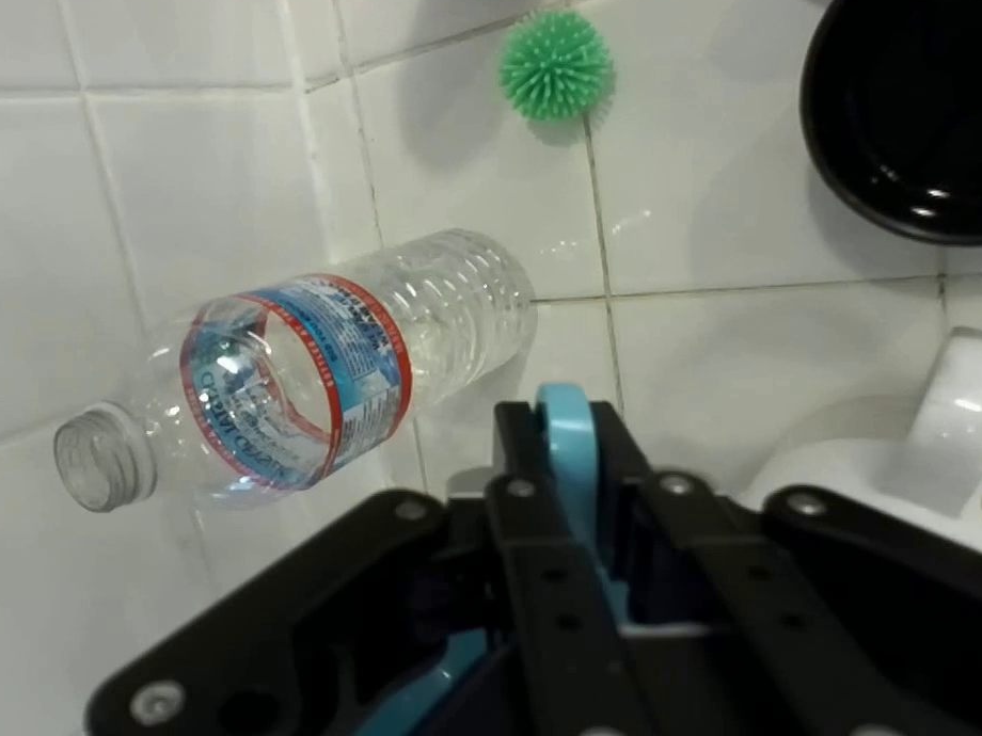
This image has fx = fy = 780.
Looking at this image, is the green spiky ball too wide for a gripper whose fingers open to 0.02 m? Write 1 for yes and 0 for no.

1

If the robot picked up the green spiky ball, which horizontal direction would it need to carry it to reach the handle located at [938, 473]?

right

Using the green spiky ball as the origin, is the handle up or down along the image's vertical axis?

down

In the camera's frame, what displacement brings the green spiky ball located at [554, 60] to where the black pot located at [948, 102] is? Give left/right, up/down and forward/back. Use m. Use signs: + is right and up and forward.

+0.104, -0.030, -0.047

